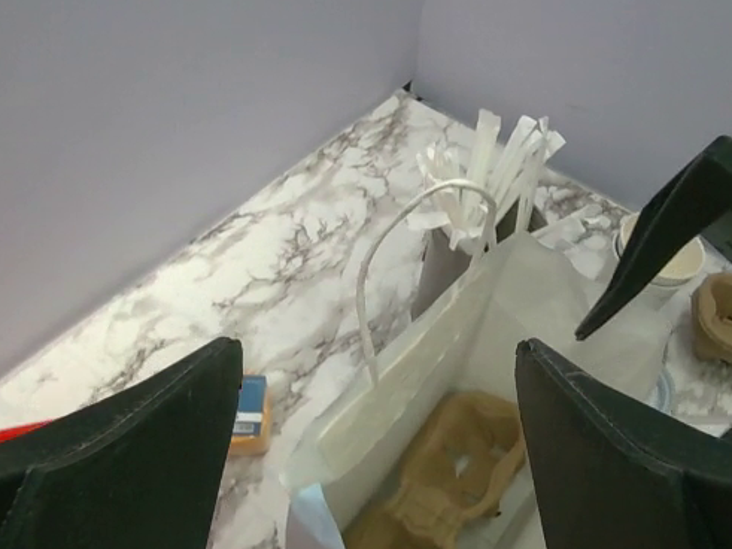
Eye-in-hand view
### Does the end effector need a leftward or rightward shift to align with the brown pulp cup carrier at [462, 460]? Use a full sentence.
With respect to the fingers, the brown pulp cup carrier at [462, 460] is located on the right.

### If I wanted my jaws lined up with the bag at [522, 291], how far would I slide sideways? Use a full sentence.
The lateral offset of the bag at [522, 291] from the gripper fingertips is 87 millimetres to the right.

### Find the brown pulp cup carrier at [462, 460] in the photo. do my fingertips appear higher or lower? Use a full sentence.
In the photo, the fingertips appear higher than the brown pulp cup carrier at [462, 460].

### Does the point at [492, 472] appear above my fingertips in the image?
No.

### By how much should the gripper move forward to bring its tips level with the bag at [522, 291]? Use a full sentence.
The approach depth from the fingertips to the bag at [522, 291] is about 164 millimetres.

